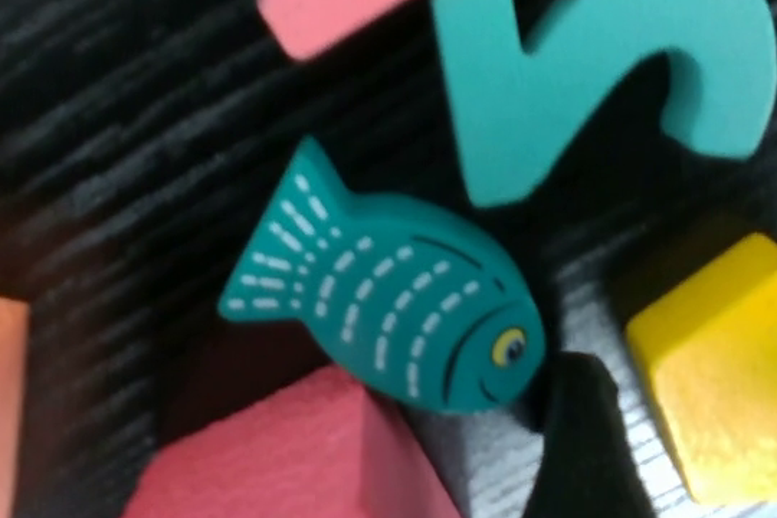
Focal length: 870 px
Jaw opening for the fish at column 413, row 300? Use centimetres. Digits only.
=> 2.4
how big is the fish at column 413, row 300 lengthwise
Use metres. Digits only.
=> 0.040
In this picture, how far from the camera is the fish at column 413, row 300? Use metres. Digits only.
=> 0.106
